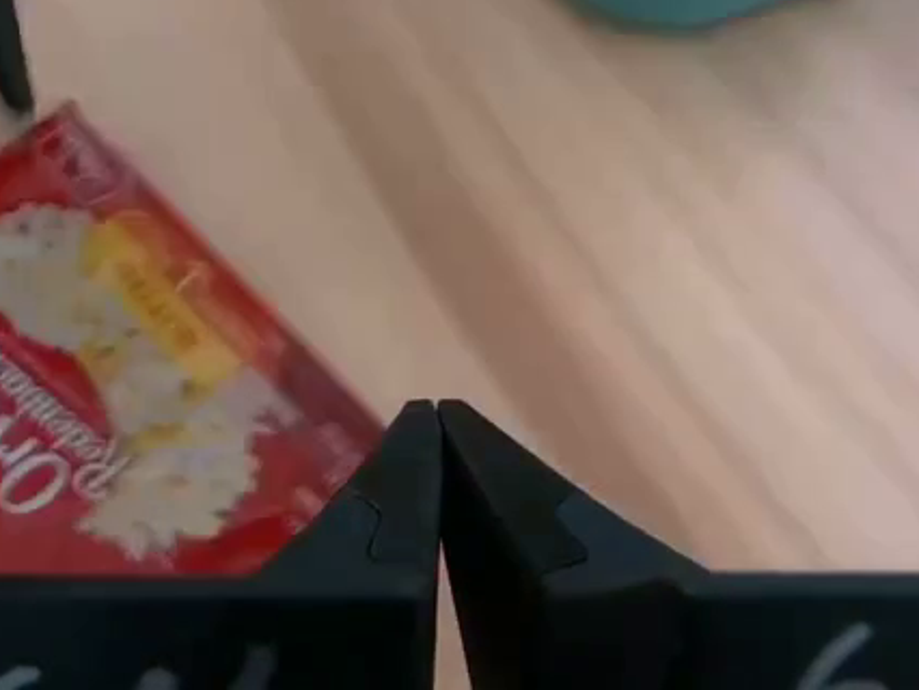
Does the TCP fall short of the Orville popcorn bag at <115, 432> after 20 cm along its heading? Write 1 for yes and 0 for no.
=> 0
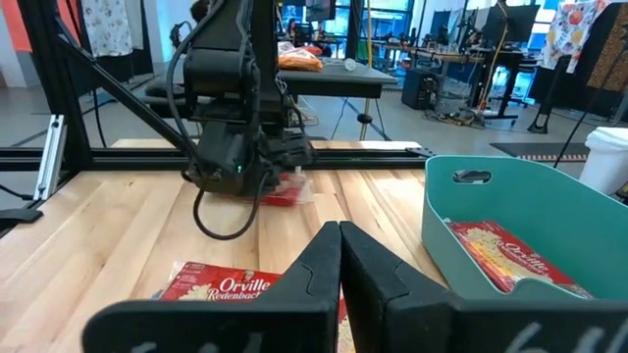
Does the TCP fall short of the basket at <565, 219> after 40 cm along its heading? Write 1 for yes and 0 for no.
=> 0
